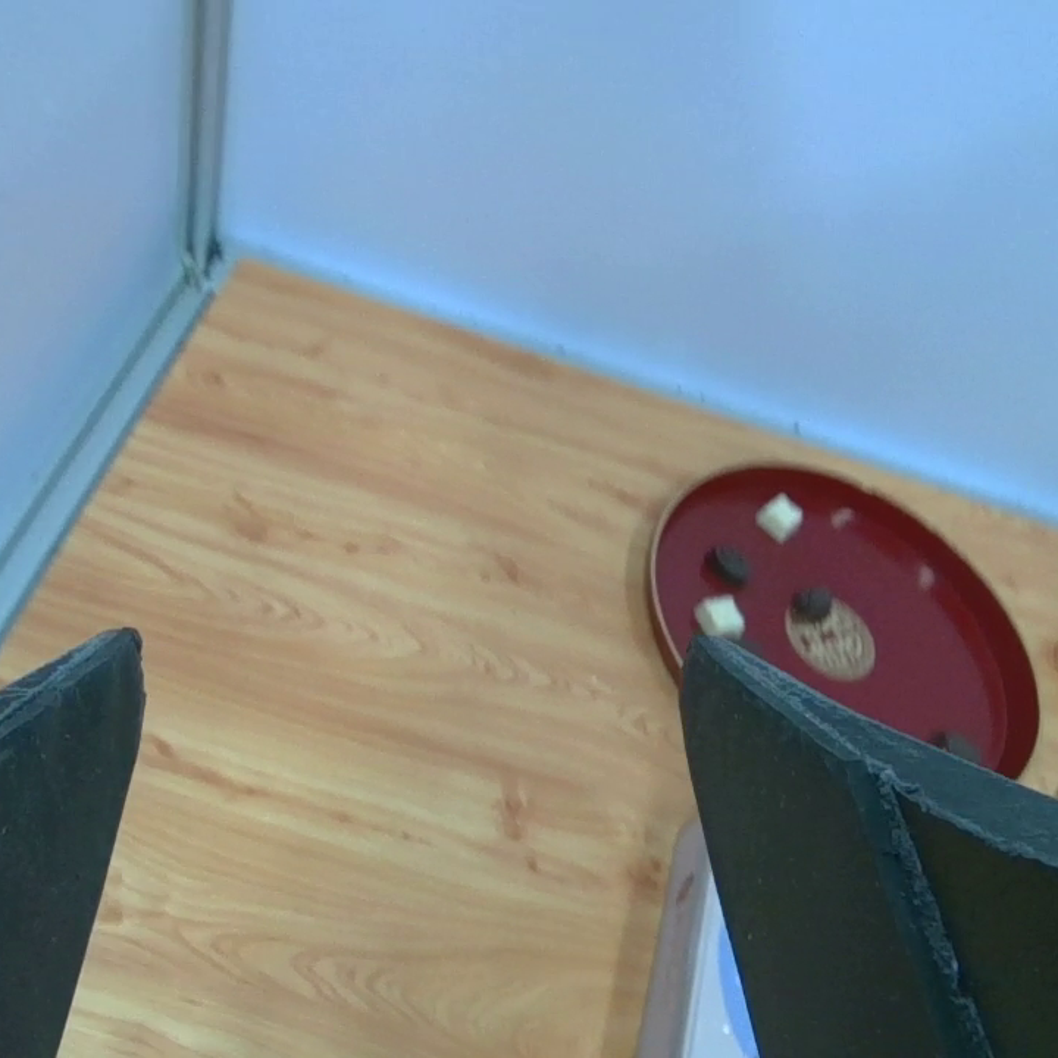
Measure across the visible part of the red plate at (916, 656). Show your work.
Physical size ≈ 29.4 cm
Opposite edges: (653, 544), (1028, 659)
Size in pixels = √((1028 - 653)² + (659 - 544)²) = 392 px
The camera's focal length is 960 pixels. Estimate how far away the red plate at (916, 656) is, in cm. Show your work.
Depth = focal length · physical size / size in pixels = 960 · 29.4 / 392 = 72.0 cm
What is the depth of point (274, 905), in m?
0.513
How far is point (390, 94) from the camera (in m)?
0.731
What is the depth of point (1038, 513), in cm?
85.2
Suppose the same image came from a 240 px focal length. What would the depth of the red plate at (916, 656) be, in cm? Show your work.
Depth = focal length · physical size / size in pixels = 240 · 29.4 / 392 = 18.0 cm
